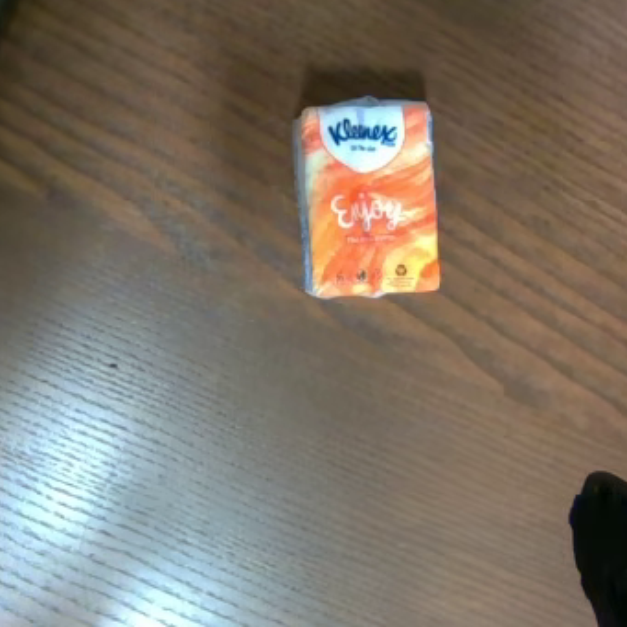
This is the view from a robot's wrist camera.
For a straight-on approach to the orange Kleenex pack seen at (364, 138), shift the end effector thirty-six millimetres to the right and twenty-six millimetres up.
Measured along the approach axis, the fingertips are short of the orange Kleenex pack by one hundred sixty-two millimetres.
